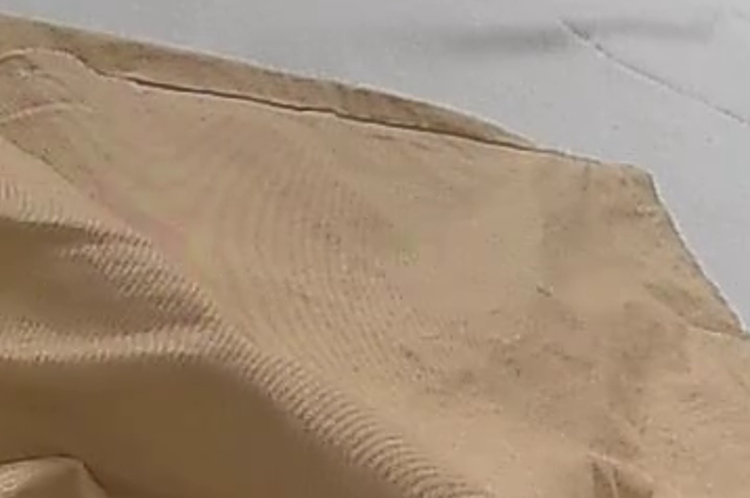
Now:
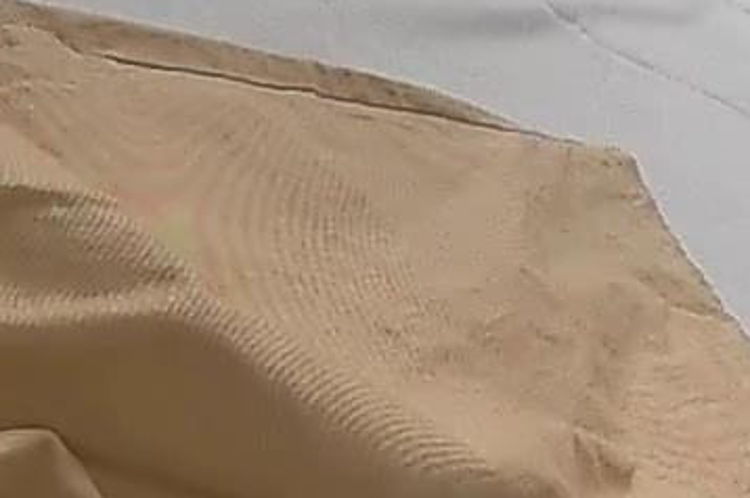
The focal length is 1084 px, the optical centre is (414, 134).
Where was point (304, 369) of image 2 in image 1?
[334, 398]
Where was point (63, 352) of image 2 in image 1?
[95, 383]
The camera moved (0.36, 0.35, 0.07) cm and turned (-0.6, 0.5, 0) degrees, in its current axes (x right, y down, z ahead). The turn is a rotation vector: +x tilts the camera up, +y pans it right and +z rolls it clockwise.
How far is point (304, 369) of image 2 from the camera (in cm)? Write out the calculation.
Match in image 1: (334, 398)
Lens distortion: small
Without the rotation = (334, 398) rotated by (0.6, -0.5, 0) degrees = (325, 386)
Shift in x = 325 - 304 = 21 px
Pixels from centre = 325 - 414 = -89 px
Depth = (focal length × move right - pixels from centre × move ahead) / shift = (1084 × 0.36 - (-89) × 0.07) / 21 = (390.24 - (-6.23)) / 21 = 396.47 / 21 = 18.9 cm
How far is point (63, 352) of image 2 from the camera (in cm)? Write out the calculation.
Match in image 1: (95, 383)
Lens distortion: too large to triangulate
Depth by eye ≈ 17.8 cm
